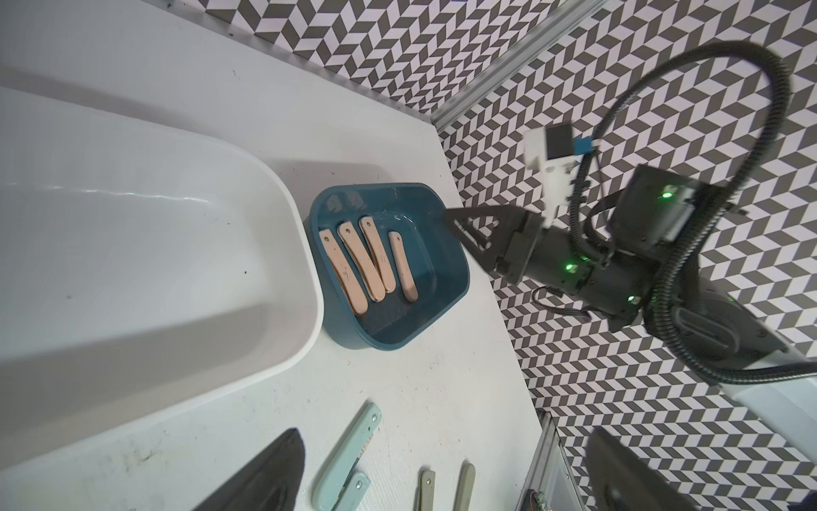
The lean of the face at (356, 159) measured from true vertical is 90°.
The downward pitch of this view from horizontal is 37°.
